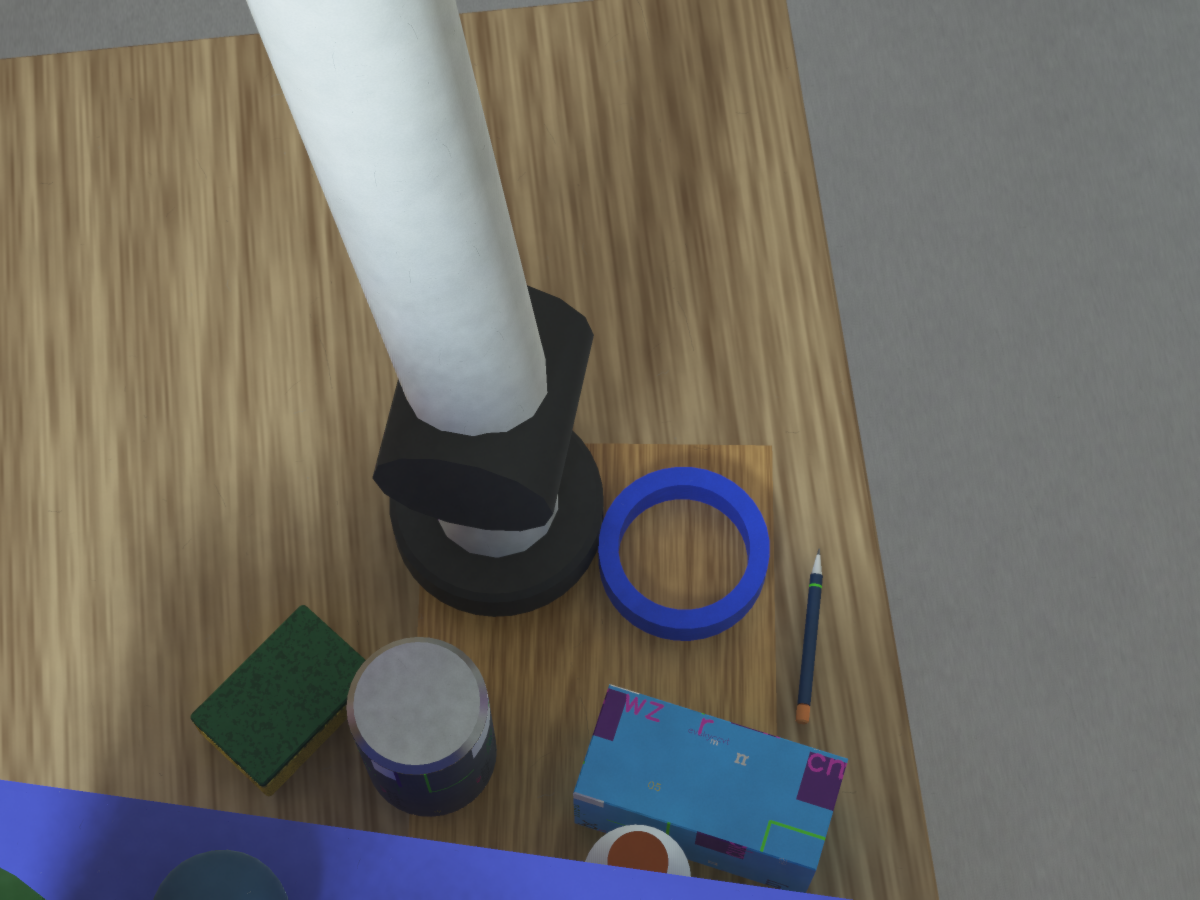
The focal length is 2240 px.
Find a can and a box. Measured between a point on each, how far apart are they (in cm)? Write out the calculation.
Can: at (423, 726), depth ≈ 116.1 cm
Box: at (709, 788), depth ≈ 118.3 cm
Difference across the image ≈ 15.4 cm
Depth difference = 118.3 - 116.1 = 2.2 cm
Total distance = sqrt(difference across the image^2 + depth difference^2) = sqrt(15.4^2 + 2.2^2) = 15.6 cm
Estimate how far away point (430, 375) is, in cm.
104.2
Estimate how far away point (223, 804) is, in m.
1.258
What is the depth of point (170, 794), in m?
1.260
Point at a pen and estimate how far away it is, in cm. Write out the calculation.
Position in the image: (809, 642)
Edges: (801, 723), (819, 549)
Size in the image = sqrt((819 - 801)^2 + (723 - 549)^2) = 175 px
Actual size ≈ 10.5 cm
Depth = focal length * actual size / size in the image = 2240 * 10.5 / 175 = 134.4 cm
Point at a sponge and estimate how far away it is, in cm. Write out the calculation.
Position in the image: (281, 700)
Edges: (227, 758), (343, 640)
Size in the image = sqrt((343 - 227)^2 + (758 - 640)^2) = 165 px
Actual size ≈ 9.1 cm
Depth = focal length * actual size / size in the image = 2240 * 9.1 / 165 = 123.5 cm
